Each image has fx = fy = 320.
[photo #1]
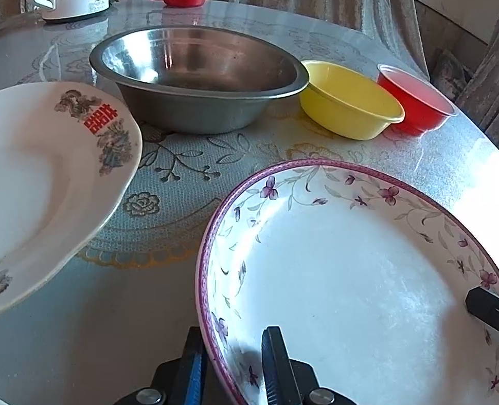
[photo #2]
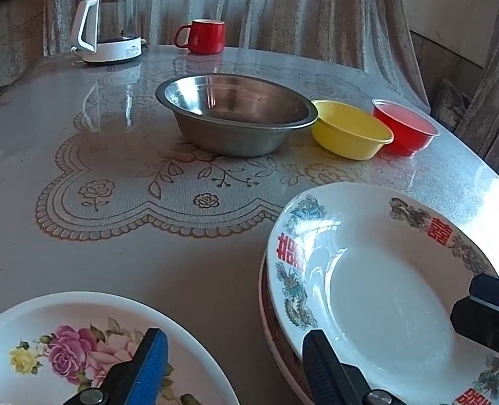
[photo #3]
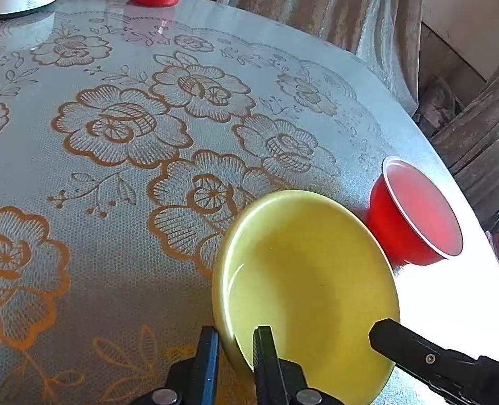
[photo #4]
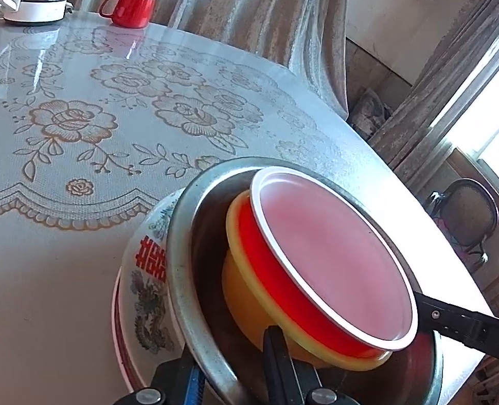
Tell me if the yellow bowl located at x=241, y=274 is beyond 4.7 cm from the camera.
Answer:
Yes
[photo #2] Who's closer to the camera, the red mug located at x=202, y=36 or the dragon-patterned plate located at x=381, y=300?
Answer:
The dragon-patterned plate
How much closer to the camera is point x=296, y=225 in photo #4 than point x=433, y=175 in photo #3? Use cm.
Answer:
27.7 cm
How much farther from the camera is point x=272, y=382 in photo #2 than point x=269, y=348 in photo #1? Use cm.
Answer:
5.3 cm
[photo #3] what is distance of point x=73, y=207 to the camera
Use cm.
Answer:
17.4 cm
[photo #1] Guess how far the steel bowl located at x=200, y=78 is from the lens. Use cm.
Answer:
28.1 cm
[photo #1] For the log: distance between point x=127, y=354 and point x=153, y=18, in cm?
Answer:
55.6 cm
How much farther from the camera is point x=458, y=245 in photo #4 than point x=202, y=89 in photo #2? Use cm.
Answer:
150.3 cm
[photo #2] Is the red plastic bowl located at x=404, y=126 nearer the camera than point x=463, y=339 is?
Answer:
No
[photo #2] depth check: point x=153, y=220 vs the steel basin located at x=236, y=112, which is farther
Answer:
The steel basin located at x=236, y=112
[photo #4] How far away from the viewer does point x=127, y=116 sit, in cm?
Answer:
31.5 cm
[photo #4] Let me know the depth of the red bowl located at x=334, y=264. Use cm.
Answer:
18.3 cm
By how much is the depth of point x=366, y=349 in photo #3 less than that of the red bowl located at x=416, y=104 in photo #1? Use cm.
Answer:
14.6 cm
